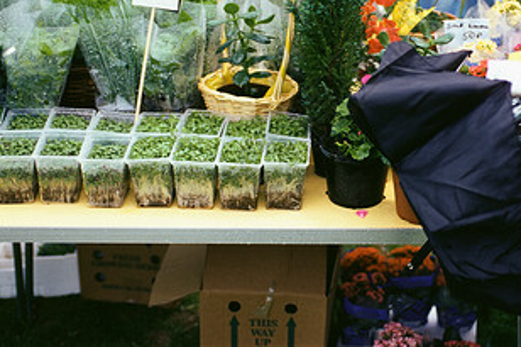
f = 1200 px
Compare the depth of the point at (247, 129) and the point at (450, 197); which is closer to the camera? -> point at (450, 197)
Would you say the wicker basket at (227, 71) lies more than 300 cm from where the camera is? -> No
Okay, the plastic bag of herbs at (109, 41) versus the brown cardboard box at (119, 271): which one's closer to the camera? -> plastic bag of herbs
